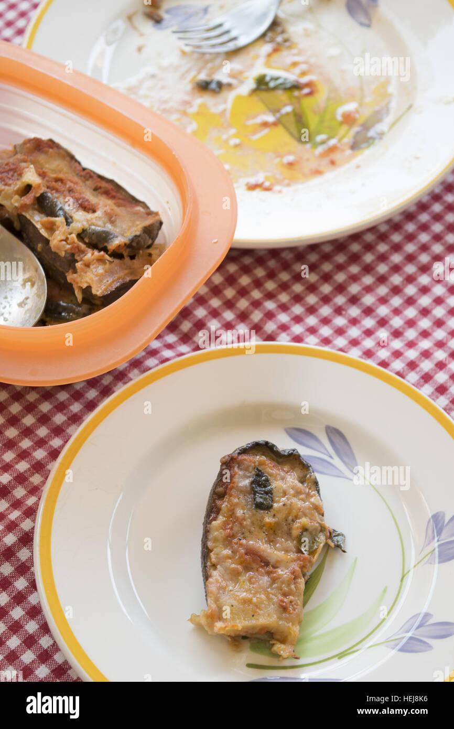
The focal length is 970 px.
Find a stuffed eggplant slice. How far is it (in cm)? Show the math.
Pixel: (261, 545)
Edges: (251, 635), (272, 443)
Apparent span = sqrt((272 - 251)^2 + (635 - 443)^2) = 193 px
True span ≈ 10.0 cm
Distance = focal length * true span / apparent span = 970 * 10.0 / 193 = 50.3 cm
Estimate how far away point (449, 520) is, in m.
0.520
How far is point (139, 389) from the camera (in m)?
0.547
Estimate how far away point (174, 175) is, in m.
0.568
